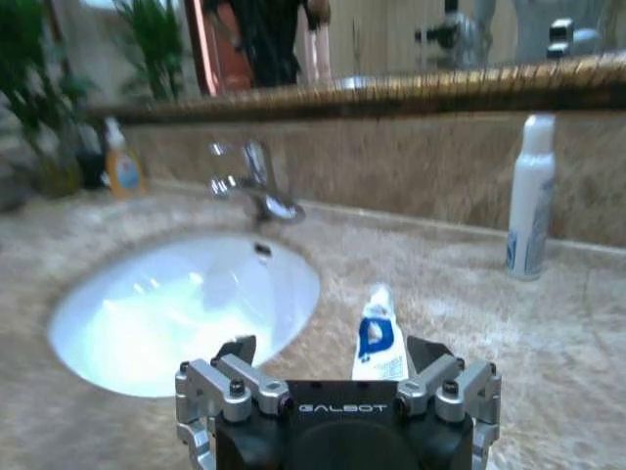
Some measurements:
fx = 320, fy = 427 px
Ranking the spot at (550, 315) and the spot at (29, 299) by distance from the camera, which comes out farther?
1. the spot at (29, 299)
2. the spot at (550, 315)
1.
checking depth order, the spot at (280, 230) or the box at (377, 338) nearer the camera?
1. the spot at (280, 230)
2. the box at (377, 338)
2.
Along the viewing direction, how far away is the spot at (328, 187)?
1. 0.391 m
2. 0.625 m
2.
